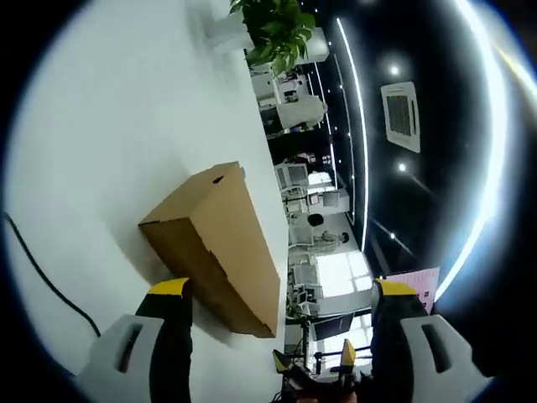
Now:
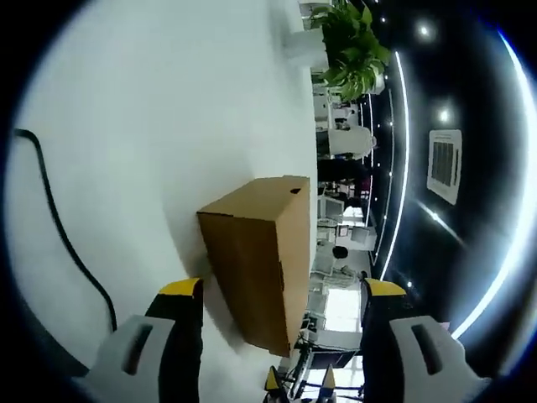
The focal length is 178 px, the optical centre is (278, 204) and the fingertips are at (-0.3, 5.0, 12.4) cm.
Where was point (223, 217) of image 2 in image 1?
[155, 224]
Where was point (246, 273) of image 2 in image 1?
[194, 269]
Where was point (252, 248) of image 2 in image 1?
[187, 246]
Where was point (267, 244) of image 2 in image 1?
[194, 240]
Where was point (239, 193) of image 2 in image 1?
[175, 194]
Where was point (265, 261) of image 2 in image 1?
[201, 256]
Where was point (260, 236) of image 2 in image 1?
[187, 234]
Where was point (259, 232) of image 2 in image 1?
[185, 231]
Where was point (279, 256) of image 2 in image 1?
[207, 248]
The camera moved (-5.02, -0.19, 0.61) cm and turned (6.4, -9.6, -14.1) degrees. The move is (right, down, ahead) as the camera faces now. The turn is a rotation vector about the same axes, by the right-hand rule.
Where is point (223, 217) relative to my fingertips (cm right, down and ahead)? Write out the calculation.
Match in image 1: (155, 224)
Lens distortion: too large to triangulate
Depth ≈ 16.3 cm
Right of the camera ≈ -5.3 cm
Down from the camera ≈ 1.3 cm
From the fingertips = (right, down, depth) − fingertips = (-5.3, 1.3, 16.3) − (-0.3, 5.0, 12.4) = (-5.0, -3.7, 3.9) cm
If I closed now, would that point be between the fingertips? no
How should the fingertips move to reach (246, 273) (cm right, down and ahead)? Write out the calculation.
Match in image 1: (194, 269)
Lens distortion: too large to triangulate
Depth ≈ 18.0 cm
Right of the camera ≈ -3.5 cm
Down from the camera ≈ 7.5 cm
From the fingertips = (right, down, depth) − fingertips = (-3.5, 7.5, 18.0) − (-0.3, 5.0, 12.4) = (-3.2, 2.5, 5.6) cm
If I closed now, would that point be between the fingertips? no
